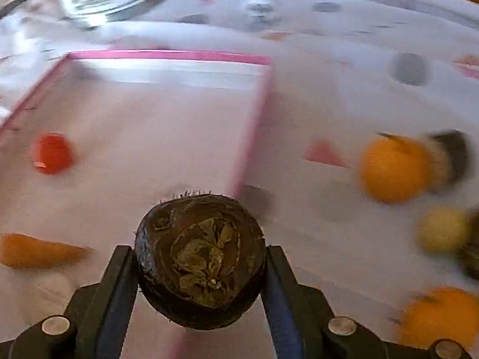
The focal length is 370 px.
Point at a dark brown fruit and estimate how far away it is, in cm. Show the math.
Position in the image: (200, 247)
Edges: (137, 262), (264, 262)
Apparent span = 264 - 137 = 127 px
True span ~ 3.7 cm
Depth = focal length * true span / apparent span = 370 * 3.7 / 127 = 10.8 cm
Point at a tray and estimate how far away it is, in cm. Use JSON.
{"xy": [156, 125], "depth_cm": 26.7}
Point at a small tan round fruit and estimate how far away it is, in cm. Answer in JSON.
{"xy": [444, 226], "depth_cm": 16.4}
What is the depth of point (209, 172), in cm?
22.9
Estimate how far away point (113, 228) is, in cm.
21.3
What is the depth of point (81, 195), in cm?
23.4
